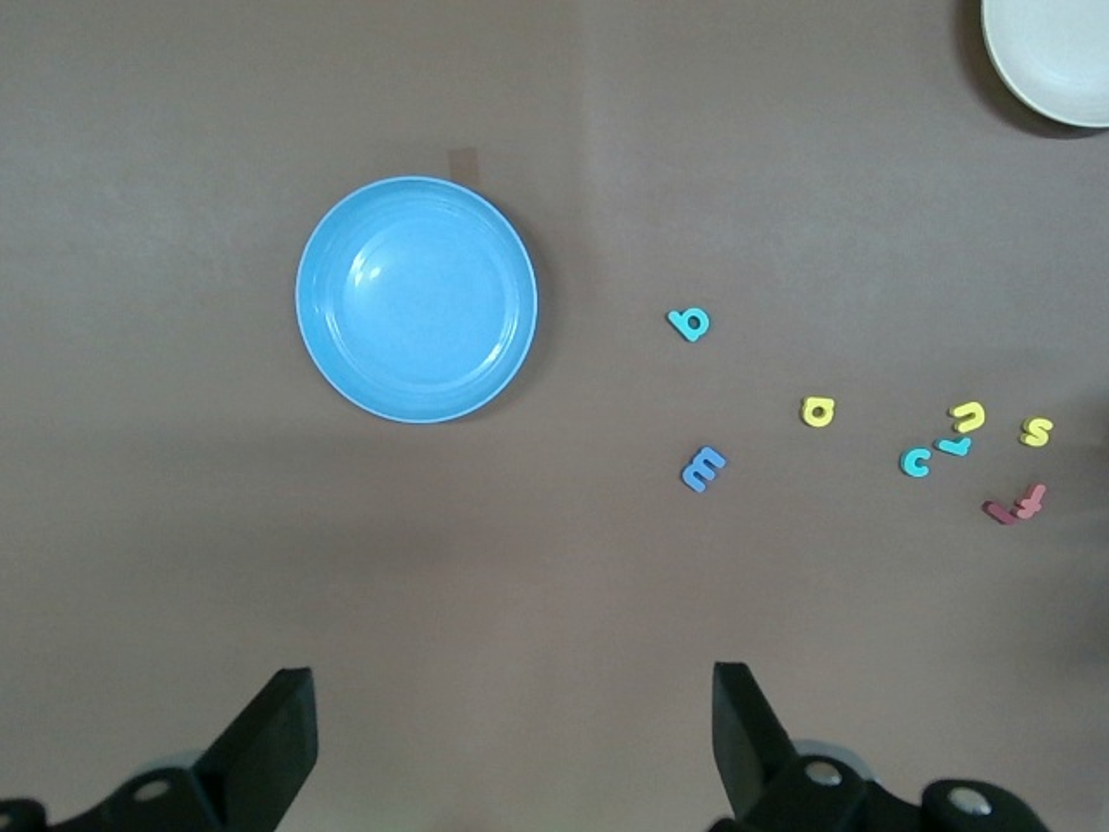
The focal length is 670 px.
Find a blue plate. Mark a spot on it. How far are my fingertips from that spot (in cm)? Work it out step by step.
Where the fingertips would meet: pixel (517, 677), depth ≈ 16.4 cm
Blue plate: pixel (418, 302), depth ≈ 56.5 cm
Ahead = object depth - fingertip depth = 56.5 - 16.4 = 40.1 cm
Right of the fingertips ≈ -10.9 cm
Down from the fingertips ≈ -16.4 cm
Straight-line distance = √(ahead² + right² + down²) = √(40.1² + (-10.9)² + (-16.4)²) = 44.7 cm
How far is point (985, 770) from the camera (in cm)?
63.0
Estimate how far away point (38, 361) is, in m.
0.585
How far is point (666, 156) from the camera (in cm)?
54.4
